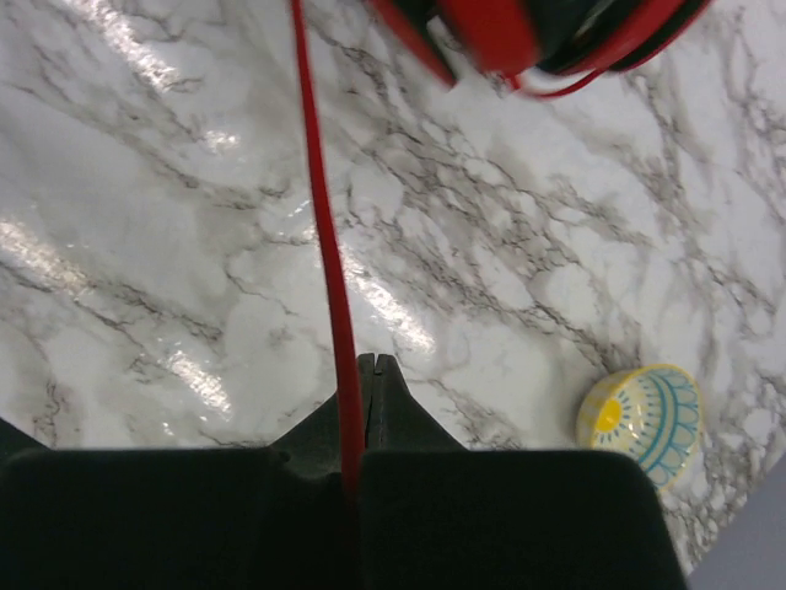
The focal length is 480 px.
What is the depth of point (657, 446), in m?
0.43
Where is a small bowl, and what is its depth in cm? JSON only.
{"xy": [642, 412], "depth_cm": 44.5}
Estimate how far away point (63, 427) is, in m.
0.29
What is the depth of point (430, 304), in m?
0.36
